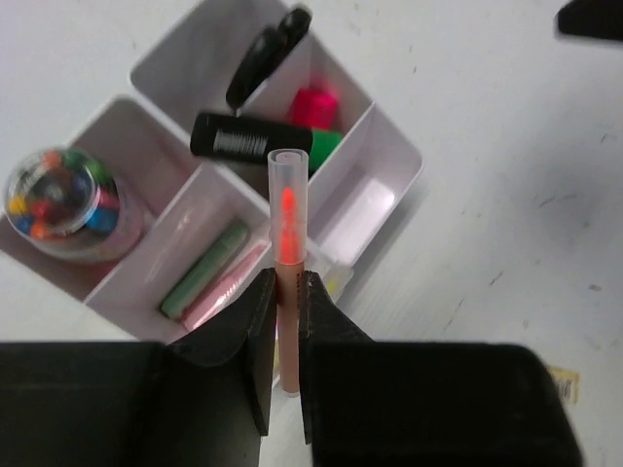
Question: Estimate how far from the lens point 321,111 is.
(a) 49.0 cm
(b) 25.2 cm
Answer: (b) 25.2 cm

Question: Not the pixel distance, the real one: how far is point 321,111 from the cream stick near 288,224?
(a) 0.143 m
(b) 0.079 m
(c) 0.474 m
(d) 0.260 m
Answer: (a) 0.143 m

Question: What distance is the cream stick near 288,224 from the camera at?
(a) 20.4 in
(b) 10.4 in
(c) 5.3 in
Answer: (c) 5.3 in

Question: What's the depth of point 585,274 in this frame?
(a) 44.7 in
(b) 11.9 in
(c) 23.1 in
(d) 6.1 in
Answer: (b) 11.9 in

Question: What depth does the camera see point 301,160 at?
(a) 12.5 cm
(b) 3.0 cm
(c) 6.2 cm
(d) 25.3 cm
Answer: (a) 12.5 cm

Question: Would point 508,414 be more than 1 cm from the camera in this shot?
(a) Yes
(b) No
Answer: (a) Yes

